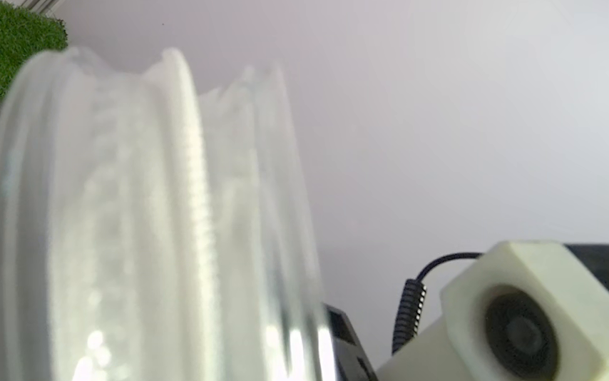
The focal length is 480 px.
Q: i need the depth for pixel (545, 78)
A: Roughly 28.3in
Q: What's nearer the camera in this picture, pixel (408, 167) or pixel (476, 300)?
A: Pixel (476, 300)
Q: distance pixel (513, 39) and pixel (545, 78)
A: Roughly 2.5in
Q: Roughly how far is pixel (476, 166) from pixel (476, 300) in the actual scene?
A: Roughly 26.0in
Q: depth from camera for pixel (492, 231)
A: Roughly 30.0in
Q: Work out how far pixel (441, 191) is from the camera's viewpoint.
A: Roughly 29.8in
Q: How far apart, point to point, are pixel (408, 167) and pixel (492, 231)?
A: Roughly 5.2in
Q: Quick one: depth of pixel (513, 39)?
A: Roughly 28.1in
